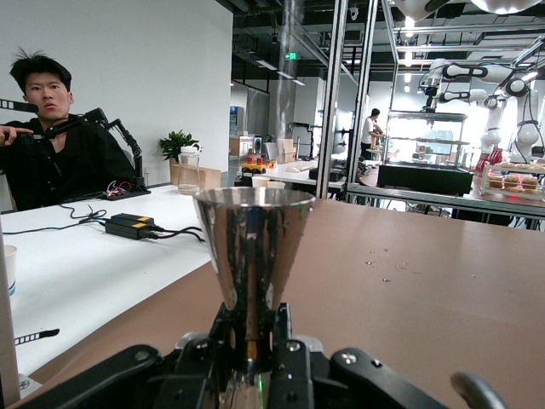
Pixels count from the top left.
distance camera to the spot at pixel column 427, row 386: 0.372 m
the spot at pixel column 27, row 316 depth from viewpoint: 0.459 m
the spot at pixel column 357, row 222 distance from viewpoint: 1.072 m
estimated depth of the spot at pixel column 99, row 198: 1.194 m
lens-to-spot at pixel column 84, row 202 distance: 1.115 m
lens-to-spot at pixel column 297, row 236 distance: 0.116 m
